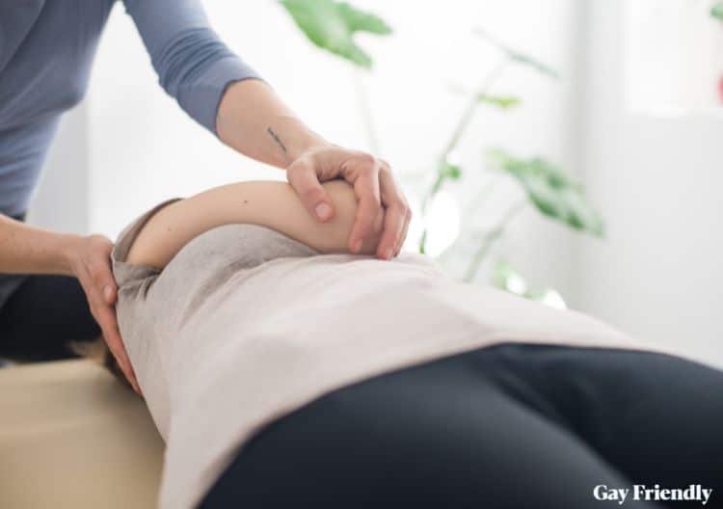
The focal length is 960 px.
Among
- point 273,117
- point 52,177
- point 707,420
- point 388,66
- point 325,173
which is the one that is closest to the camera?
point 707,420

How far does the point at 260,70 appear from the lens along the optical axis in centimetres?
303

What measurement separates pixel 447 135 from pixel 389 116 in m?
0.26

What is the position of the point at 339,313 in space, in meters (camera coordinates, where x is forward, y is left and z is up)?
(0.81, 0.02, -0.05)

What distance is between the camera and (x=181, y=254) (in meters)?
1.13

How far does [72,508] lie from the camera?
1.08 metres

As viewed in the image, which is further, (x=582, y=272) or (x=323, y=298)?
(x=582, y=272)

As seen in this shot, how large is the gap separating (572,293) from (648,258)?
472 millimetres

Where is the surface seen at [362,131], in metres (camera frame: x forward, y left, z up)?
(3.30, 0.00, 0.42)

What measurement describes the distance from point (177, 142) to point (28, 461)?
1.77 metres

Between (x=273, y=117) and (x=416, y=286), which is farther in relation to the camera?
(x=273, y=117)

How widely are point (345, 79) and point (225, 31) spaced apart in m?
0.48

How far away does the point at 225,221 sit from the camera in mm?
1205

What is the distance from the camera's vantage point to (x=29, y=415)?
1409mm

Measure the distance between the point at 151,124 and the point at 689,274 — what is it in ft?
6.15

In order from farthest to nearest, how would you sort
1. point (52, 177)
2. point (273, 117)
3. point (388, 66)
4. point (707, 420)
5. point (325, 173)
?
point (388, 66)
point (52, 177)
point (273, 117)
point (325, 173)
point (707, 420)

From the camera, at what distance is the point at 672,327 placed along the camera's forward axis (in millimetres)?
3438

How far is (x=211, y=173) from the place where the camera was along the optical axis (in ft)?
9.77

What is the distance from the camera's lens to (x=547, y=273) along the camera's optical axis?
12.7 ft

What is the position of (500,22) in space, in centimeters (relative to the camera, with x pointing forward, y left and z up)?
(356, -52, 86)

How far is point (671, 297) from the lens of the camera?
3.42m

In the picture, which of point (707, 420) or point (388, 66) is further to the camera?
point (388, 66)

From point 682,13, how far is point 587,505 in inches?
125
